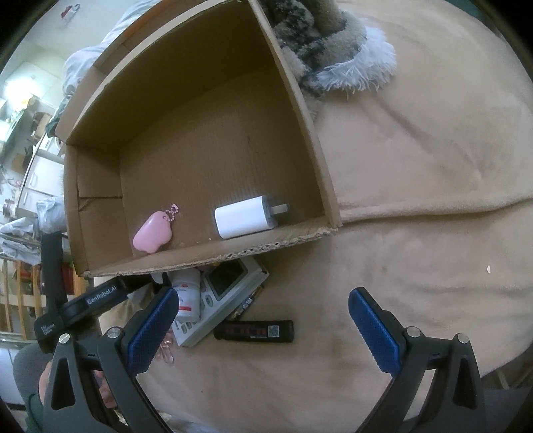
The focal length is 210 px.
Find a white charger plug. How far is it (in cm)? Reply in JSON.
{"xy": [245, 216], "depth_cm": 15.4}
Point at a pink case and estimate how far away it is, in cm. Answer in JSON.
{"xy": [152, 233], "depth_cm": 20.7}
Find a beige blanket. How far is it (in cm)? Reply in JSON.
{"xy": [416, 216], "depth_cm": 13.4}
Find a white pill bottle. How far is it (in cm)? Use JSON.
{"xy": [187, 296], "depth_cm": 15.6}
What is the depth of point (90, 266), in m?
0.184
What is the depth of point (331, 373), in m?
0.135
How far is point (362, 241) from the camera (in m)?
0.149
